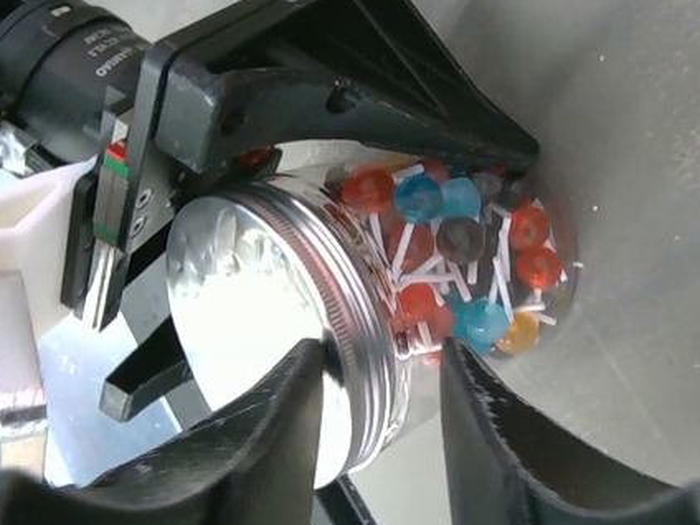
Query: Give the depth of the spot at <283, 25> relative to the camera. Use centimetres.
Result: 15.8 centimetres
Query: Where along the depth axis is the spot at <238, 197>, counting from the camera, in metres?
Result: 0.162 metres
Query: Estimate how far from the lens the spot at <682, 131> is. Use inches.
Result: 6.9 inches
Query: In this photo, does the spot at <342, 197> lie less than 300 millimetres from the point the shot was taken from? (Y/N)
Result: Y
